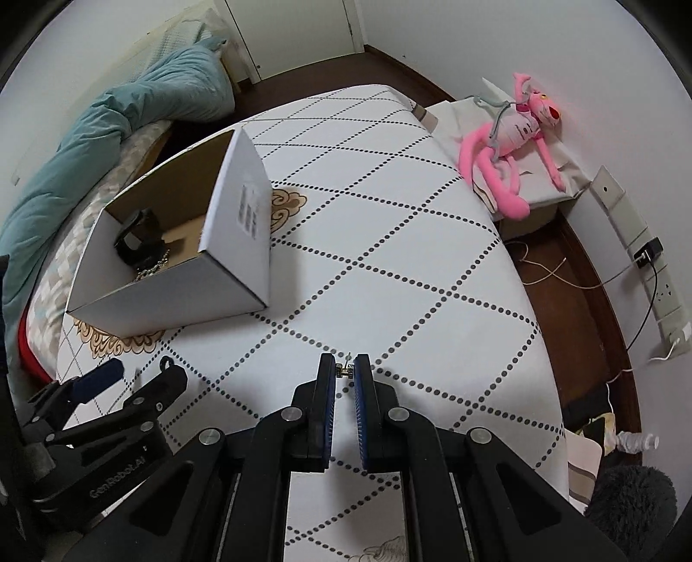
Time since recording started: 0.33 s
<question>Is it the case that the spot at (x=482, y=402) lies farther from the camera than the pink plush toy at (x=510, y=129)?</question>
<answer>no</answer>
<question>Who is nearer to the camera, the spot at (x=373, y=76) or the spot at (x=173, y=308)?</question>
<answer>the spot at (x=173, y=308)</answer>
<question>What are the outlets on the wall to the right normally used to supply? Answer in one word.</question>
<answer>Electricity</answer>
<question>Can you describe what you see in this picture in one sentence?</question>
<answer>My black gripper is over a table with a white, dotted-diamond-patterned cover, holding a small metallic item between its jaws, with an open box on the left and a pink plush toy beyond the table on the right.</answer>
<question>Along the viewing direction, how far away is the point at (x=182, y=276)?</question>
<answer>12.1 centimetres</answer>
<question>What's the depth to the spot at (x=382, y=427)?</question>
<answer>7.2 centimetres</answer>
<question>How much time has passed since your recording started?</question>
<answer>0.33 s</answer>
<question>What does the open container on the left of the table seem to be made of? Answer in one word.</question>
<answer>Cardboard</answer>
